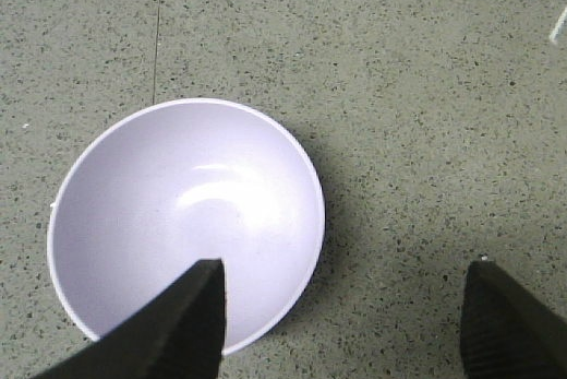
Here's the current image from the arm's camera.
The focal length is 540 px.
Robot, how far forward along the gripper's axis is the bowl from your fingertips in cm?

around 18.8 centimeters

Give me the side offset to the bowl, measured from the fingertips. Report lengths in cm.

left: 8.7 centimeters

